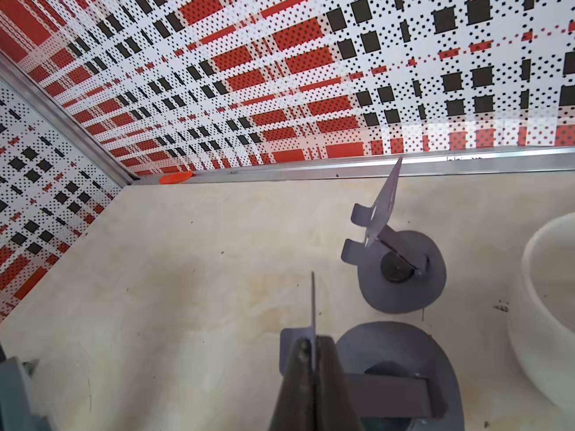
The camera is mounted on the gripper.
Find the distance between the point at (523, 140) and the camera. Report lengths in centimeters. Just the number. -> 31.6
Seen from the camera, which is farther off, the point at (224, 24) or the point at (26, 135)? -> point at (26, 135)
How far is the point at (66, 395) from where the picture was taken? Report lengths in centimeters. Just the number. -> 41.4
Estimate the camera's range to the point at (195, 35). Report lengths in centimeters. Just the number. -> 41.6
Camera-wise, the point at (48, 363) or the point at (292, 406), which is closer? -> point at (292, 406)
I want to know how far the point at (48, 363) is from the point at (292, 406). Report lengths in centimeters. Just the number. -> 55.3
